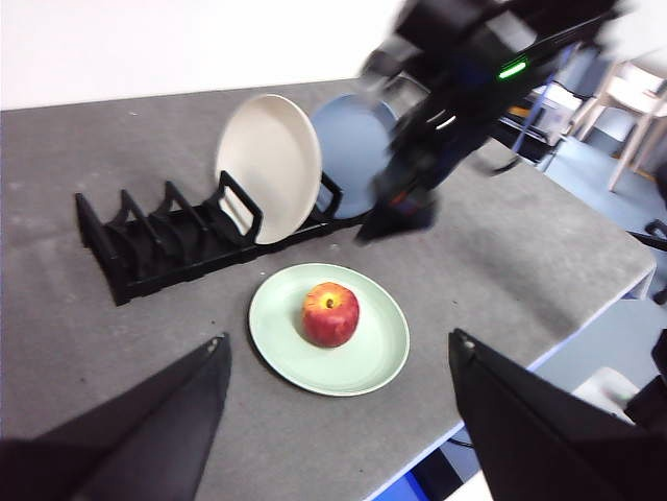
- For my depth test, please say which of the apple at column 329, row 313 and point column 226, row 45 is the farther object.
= point column 226, row 45
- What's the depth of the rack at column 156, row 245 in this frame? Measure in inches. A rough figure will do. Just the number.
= 24
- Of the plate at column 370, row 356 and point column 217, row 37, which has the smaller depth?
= plate at column 370, row 356
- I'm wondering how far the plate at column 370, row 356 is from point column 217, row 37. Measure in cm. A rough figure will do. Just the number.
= 68
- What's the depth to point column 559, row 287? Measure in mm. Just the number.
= 781
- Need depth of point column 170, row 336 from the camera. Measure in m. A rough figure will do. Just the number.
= 0.54
